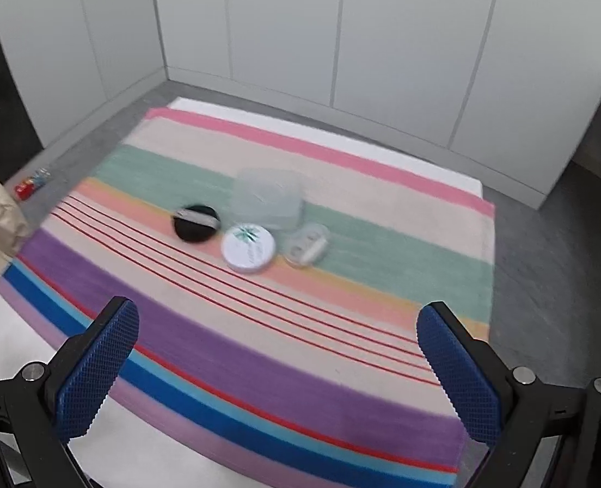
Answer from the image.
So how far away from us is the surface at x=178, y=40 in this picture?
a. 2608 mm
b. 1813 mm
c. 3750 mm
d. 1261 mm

d.

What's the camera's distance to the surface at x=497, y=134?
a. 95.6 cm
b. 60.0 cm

a.

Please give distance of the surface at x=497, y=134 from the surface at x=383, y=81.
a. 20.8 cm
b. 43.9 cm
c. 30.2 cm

b.

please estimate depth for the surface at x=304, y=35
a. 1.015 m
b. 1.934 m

a.

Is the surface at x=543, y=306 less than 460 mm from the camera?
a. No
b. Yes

a.

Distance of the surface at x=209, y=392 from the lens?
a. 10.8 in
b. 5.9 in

a.

